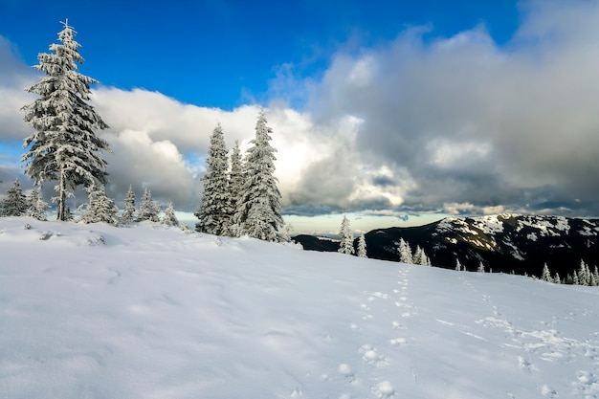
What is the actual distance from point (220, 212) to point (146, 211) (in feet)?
45.8

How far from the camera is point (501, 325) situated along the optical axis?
8.62 m

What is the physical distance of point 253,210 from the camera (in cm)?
2777

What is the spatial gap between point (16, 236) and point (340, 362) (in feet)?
35.6

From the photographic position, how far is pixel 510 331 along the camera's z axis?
321 inches

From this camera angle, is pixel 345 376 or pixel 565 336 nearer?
pixel 345 376

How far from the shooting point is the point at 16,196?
3391cm

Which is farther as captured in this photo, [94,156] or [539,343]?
[94,156]

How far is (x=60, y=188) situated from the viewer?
58.4 feet

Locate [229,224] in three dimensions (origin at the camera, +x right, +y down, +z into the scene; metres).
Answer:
(-7.88, 2.79, 32.12)

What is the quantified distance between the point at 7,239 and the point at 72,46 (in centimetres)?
1551

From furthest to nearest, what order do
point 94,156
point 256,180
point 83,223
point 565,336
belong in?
point 256,180, point 94,156, point 83,223, point 565,336

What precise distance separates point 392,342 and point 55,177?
72.6 feet

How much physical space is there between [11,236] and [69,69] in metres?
14.6

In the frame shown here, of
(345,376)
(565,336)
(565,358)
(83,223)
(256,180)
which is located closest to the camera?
(345,376)

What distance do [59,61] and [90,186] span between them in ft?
26.1

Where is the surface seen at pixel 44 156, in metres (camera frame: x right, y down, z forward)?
(-15.96, -2.69, 17.94)

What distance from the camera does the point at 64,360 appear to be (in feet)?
13.4

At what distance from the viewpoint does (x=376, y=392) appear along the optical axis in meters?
4.74

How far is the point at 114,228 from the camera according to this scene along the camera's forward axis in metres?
15.5

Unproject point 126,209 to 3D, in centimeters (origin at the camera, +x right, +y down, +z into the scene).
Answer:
(-2579, 143, 4281)

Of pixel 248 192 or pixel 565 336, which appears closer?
pixel 565 336

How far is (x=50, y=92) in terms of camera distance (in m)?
18.3
